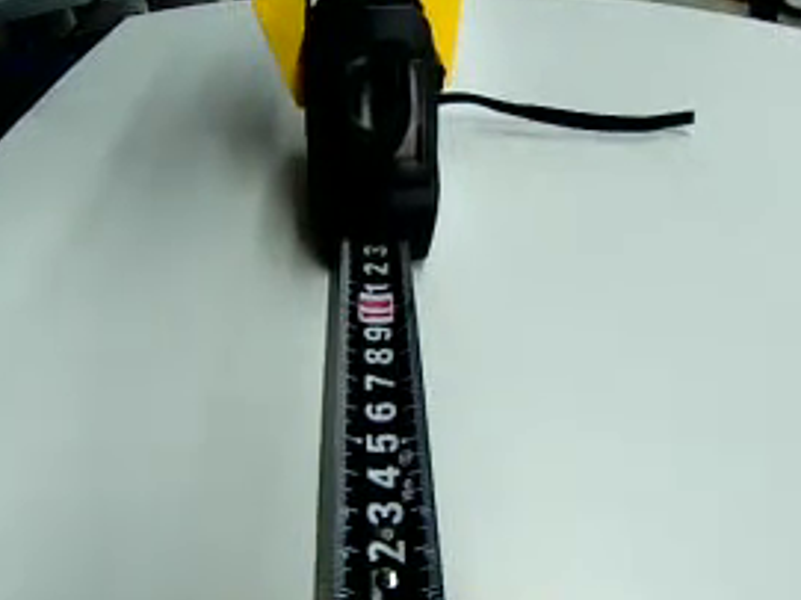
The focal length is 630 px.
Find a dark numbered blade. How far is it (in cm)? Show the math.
Position in the image: (376, 477)
Edges: (322, 457), (428, 447)
Span in the image = √((428 - 322)² + (457 - 447)²) = 106 px
Physical span ≈ 2.6 cm
Depth = focal length × physical span / span in the image = 630 × 2.6 / 106 = 15.5 cm
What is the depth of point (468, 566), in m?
0.14
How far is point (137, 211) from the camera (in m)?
0.25
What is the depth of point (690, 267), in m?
0.22
